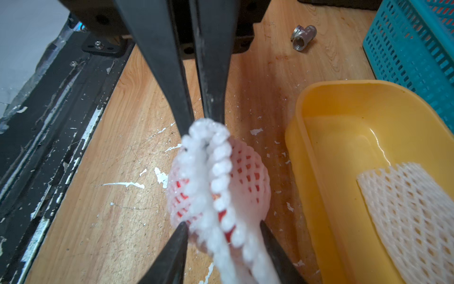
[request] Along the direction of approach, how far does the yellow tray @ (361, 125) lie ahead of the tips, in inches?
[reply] 6.5 inches
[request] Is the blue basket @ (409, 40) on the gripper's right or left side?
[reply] right
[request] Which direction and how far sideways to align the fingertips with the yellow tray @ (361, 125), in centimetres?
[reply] right: 21.2 centimetres
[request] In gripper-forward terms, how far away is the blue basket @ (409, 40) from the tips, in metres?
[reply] 0.197 metres
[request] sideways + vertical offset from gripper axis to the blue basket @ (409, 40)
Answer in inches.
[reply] right: 10.3 inches, up: 4.0 inches
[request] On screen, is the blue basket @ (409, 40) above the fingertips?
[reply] yes
